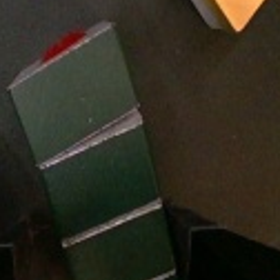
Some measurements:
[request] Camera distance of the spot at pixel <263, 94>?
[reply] The depth of the spot at pixel <263, 94> is 15.9 centimetres.
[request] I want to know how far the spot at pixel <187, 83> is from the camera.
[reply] The distance from the camera to the spot at pixel <187, 83> is 15.2 centimetres.
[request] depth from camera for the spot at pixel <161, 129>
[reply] The spot at pixel <161, 129> is at a depth of 15.4 centimetres.
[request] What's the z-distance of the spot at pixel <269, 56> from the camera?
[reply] In this image, the depth of the spot at pixel <269, 56> is roughly 15.6 centimetres.
